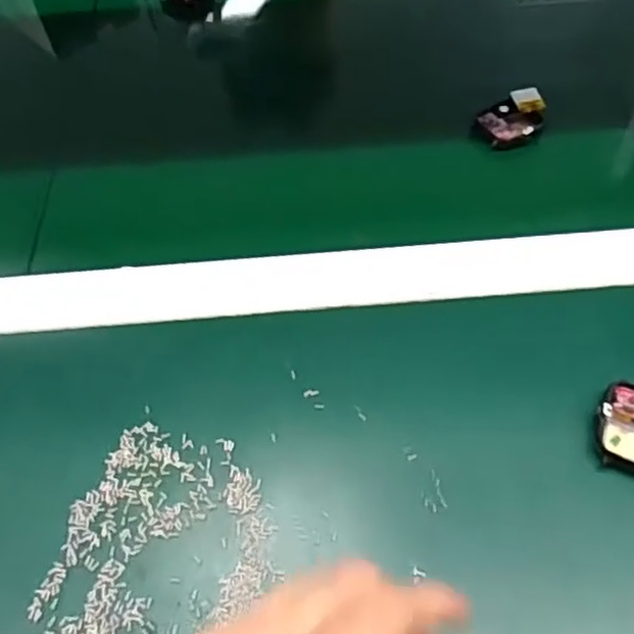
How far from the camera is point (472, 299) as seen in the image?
1.316ft

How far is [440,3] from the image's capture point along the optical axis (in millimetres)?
1096

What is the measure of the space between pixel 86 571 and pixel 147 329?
0.125m

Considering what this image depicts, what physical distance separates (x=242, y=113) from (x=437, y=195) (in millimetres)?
638

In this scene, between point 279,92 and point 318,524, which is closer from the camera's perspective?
point 318,524

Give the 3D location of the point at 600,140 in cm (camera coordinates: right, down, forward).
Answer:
(19.9, -12.5, 47.4)

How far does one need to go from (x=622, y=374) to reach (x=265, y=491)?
0.638ft

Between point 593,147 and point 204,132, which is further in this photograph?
point 204,132

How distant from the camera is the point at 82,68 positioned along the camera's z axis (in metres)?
0.817

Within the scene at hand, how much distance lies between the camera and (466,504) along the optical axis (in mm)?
334

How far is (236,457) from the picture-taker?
1.141 feet

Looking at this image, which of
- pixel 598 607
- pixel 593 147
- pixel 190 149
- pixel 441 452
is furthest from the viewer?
pixel 190 149

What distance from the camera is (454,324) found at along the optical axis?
39.0 centimetres

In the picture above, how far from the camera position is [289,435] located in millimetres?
354

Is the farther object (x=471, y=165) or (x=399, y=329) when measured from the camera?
(x=471, y=165)

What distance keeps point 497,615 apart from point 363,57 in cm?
97.0

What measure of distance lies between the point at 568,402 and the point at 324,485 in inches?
5.19

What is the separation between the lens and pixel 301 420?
0.358 meters

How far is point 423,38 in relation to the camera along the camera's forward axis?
1.117 metres

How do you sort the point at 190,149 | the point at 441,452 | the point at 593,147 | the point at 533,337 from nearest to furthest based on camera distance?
the point at 441,452
the point at 533,337
the point at 593,147
the point at 190,149

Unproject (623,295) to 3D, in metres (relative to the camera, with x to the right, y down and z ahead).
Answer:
(0.175, -0.013, 0.397)

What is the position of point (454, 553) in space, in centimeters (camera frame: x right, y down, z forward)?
(6.2, 10.5, 32.5)

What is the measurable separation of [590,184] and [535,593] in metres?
0.268
